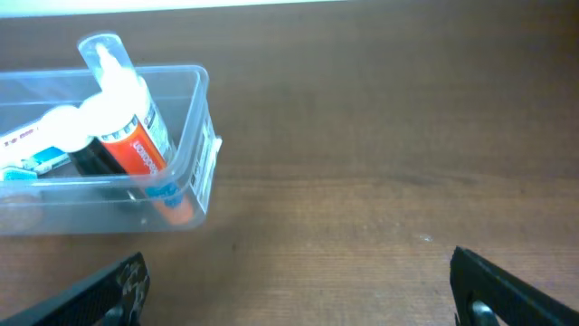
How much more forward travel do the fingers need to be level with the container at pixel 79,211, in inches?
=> 5.0
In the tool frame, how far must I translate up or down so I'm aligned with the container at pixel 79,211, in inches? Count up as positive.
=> -2.6
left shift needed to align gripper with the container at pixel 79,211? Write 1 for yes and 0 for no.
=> 1
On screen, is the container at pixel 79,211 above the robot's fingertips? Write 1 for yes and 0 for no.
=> 1
